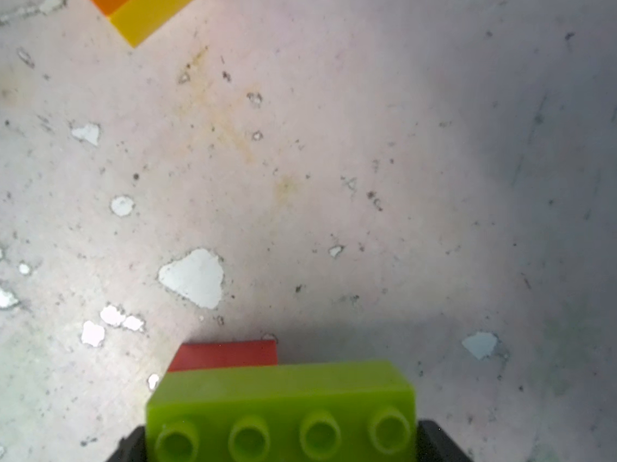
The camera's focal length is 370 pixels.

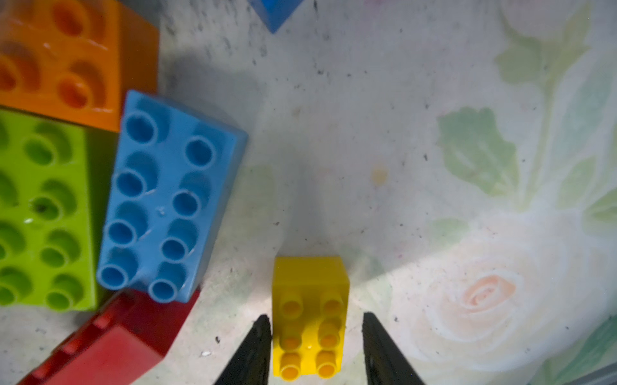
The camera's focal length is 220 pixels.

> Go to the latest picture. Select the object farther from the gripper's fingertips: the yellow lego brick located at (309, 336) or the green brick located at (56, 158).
the green brick
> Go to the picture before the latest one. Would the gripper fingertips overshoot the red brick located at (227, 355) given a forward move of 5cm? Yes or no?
yes
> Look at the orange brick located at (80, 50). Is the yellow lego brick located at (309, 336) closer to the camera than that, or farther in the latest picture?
farther
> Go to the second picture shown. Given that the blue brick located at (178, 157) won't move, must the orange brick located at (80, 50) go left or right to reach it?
right
